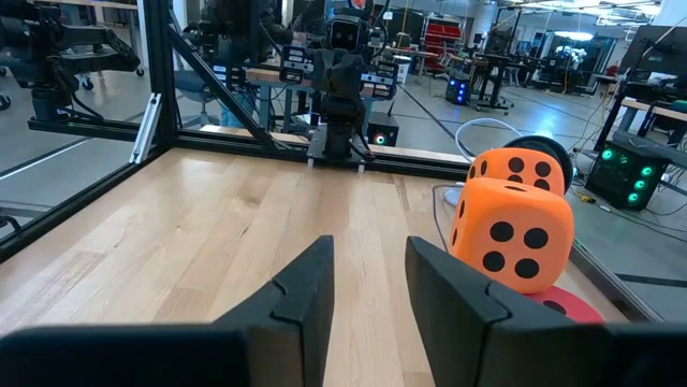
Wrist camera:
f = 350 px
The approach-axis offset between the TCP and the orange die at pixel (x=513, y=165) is 9 inches.
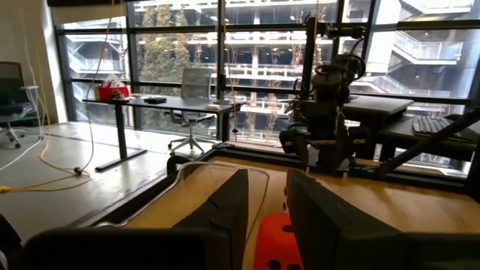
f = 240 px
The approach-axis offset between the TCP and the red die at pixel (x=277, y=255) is 6 inches.
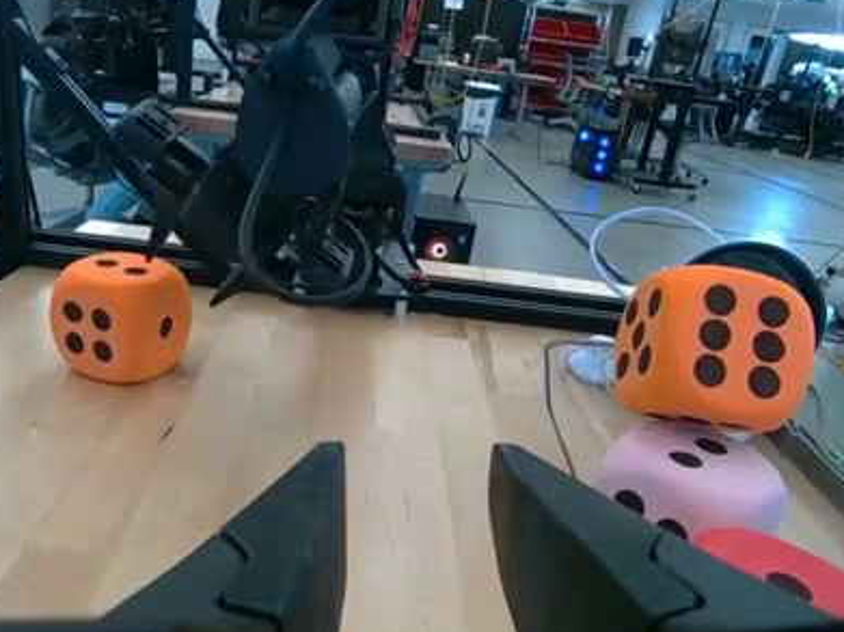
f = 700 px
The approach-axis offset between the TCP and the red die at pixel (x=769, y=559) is 6 inches.
